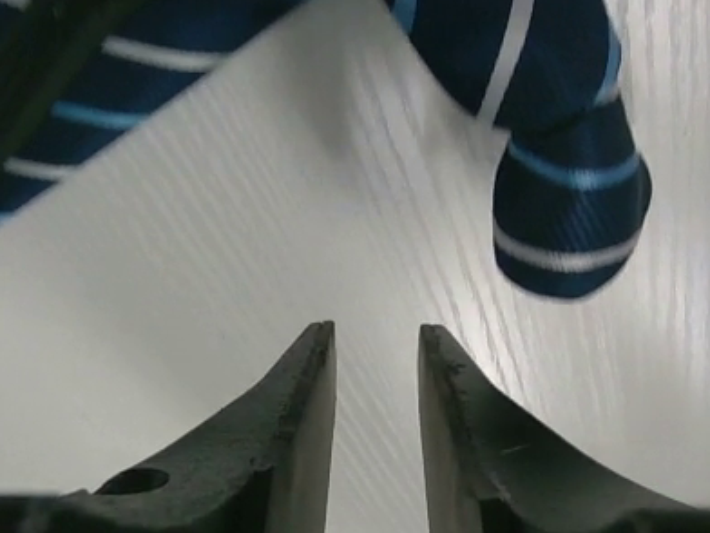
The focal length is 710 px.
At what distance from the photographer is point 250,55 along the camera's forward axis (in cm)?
16.8

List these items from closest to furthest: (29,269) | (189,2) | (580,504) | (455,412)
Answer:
(580,504)
(455,412)
(189,2)
(29,269)

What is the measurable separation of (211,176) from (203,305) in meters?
0.041

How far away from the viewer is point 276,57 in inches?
6.59

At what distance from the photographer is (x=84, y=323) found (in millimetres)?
211

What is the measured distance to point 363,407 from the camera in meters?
0.221

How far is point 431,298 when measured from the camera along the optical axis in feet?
0.652

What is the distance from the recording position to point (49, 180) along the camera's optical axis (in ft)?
0.600

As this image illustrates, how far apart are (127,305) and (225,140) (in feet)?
0.201

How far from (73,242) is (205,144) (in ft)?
0.163

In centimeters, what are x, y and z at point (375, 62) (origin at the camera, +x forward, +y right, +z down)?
(16.6, 0.5, -4.6)

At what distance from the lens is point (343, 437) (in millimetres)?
228

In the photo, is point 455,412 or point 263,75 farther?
point 263,75

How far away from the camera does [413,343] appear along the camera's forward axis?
20.8 cm

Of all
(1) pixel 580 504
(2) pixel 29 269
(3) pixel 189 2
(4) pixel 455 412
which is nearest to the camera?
(1) pixel 580 504

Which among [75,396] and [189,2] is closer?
[189,2]

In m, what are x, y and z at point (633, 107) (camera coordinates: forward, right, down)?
(0.168, 0.065, -0.037)

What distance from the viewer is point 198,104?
174 mm

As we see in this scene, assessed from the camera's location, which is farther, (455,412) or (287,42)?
(287,42)

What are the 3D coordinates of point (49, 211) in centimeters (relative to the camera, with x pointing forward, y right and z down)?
(19.2, -8.2, -1.4)

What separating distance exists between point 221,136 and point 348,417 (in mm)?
98

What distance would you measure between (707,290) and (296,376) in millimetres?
135

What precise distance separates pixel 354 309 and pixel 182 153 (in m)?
0.063
